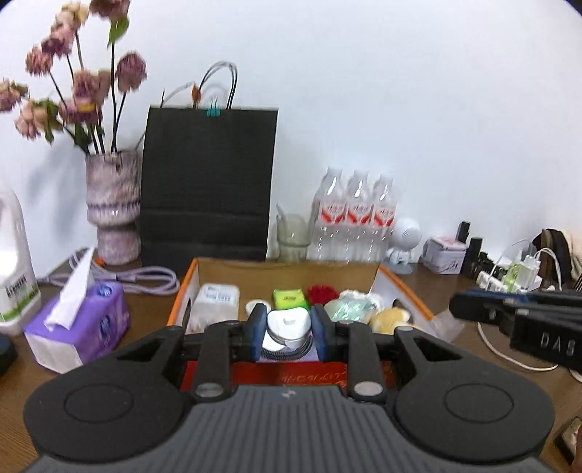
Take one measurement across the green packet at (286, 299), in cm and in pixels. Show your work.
Actual size: about 5.4 cm
Edge pixels: (273, 300), (306, 298)
Size in pixels = sqrt((306 - 273)^2 + (300 - 298)^2) = 33 px
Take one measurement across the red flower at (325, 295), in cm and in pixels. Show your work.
Actual size: about 5.3 cm
Edge pixels: (306, 295), (338, 295)
Size in pixels = 338 - 306 = 32 px
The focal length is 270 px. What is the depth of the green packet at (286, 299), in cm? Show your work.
Distance from the camera = focal length * actual size / size in pixels = 270 * 5.4 / 33 = 44.2 cm
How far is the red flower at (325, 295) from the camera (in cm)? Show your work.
Distance from the camera = focal length * actual size / size in pixels = 270 * 5.3 / 32 = 44.7 cm
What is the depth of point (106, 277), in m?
0.431
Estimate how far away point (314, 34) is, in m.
0.479
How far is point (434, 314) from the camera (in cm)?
46.2
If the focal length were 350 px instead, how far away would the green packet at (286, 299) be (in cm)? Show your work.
Distance from the camera = focal length * actual size / size in pixels = 350 * 5.4 / 33 = 57.3 cm
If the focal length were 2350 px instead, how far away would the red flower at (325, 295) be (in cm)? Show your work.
Distance from the camera = focal length * actual size / size in pixels = 2350 * 5.3 / 32 = 389.2 cm
